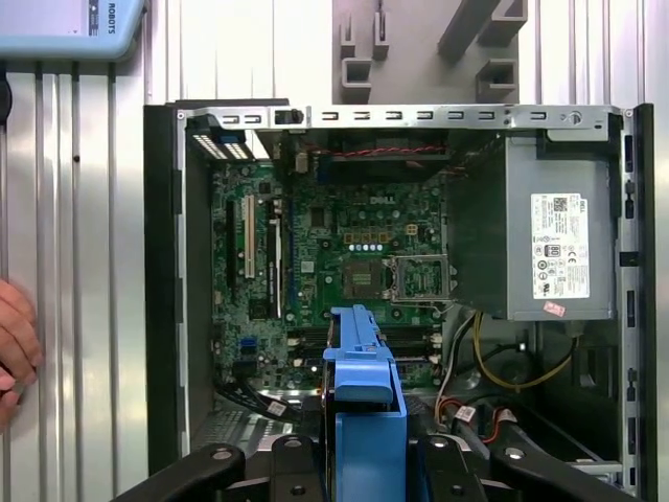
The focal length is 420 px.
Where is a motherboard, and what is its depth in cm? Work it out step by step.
Position in the image: (305, 246)
Edges: (214, 276), (449, 273)
Size in pixels = √((449 - 214)² + (276 - 273)²) = 235 px
Real size ≈ 24.7 cm
Depth = focal length · real size / size in pixels = 420 · 24.7 / 235 = 44.1 cm
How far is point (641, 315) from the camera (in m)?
0.295
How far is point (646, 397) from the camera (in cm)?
29.5
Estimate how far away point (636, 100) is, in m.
0.464
